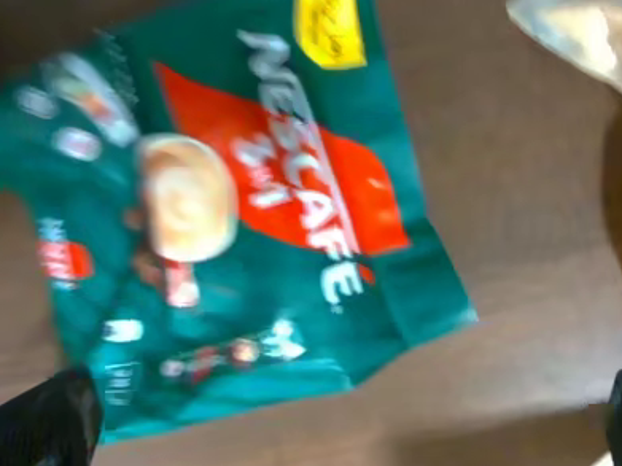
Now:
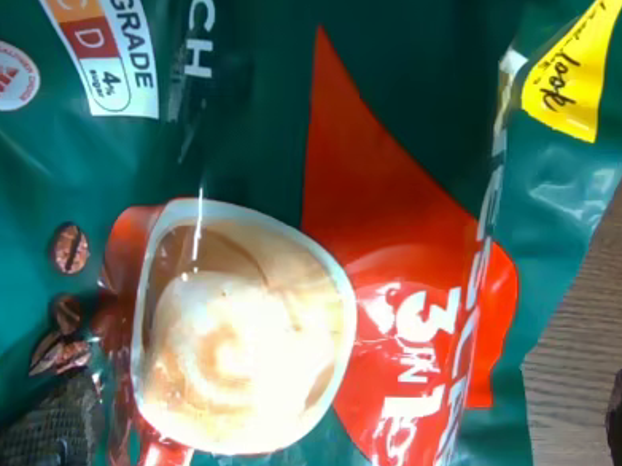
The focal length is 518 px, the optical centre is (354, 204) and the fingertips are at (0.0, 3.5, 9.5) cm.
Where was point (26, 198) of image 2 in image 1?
[107, 201]
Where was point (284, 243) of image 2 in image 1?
[180, 144]
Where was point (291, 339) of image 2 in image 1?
[200, 186]
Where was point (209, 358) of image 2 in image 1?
[176, 210]
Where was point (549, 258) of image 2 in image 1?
[387, 138]
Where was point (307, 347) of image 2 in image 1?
[207, 187]
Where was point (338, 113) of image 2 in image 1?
[179, 87]
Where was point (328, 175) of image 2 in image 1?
[185, 111]
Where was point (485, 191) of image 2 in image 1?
[260, 90]
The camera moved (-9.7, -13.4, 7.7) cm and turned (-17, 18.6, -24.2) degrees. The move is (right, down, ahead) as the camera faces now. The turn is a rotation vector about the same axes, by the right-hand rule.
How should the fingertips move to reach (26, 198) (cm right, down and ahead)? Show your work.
Same point in image 1: (107, 201)
Lens distortion: small
Without the rotation = (107, 201) rotated by (17, -18.6, 24.2) degrees = (-109, -163)
Disparity in y = -163 - 198 = -361 px
Pixels from centre = -163 - 204 = -367 px
Depth = (focal length * move down - pixels from centre * move ahead) / disparity = (518 * (-13.4) - (-367) * 7.7) / (-361) = (-6941.2 - (-2825.9)) / (-361) = -4115.3 / (-361) = 11.4 cm
Right of the camera = (x - centre x) * depth / focal length = (26 - 354) * 11.4 / 518 = -7.2 cm
Down from the camera = (y - centre y) * depth / focal length = (198 - 204) * 11.4 / 518 = -0.1 cm
Offset = (right, down, depth) - fingertips = (-7.2, -0.1, 11.4) - (0.0, 3.5, 9.5) = (-7.2, -3.6, 1.9) cm
Between the fingers? no
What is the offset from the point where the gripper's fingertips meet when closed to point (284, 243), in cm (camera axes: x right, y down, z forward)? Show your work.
Same point in image 1: (180, 144)
Lens distortion: small
Without the rotation = (180, 144) rotated by (17, -18.6, 24.2) degrees = (25, -181)
Disparity in y = -181 - 243 = -424 px
Pixels from centre = -181 - 204 = -385 px
Depth = (focal length * move down - pixels from centre * move ahead) / disparity = (518 * (-13.4) - (-385) * 7.7) / (-424) = (-6941.2 - (-2964.5)) / (-424) = -3976.7 / (-424) = 9.4 cm
Right of the camera = (x - centre x) * depth / focal length = (284 - 354) * 9.4 / 518 = -1.3 cm
Down from the camera = (y - centre y) * depth / focal length = (243 - 204) * 9.4 / 518 = 0.7 cm
Offset = (right, down, depth) - fingertips = (-1.3, 0.7, 9.4) - (0.0, 3.5, 9.5) = (-1.3, -2.8, -0.1) cm
Between the fingers? no
